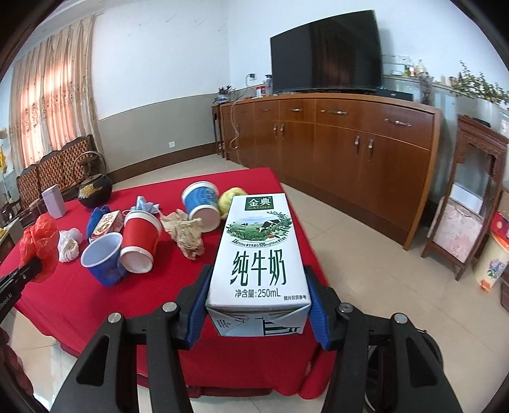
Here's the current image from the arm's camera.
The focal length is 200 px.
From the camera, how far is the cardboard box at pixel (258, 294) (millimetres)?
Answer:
Close to 94 millimetres.
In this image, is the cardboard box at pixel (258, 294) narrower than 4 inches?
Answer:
yes
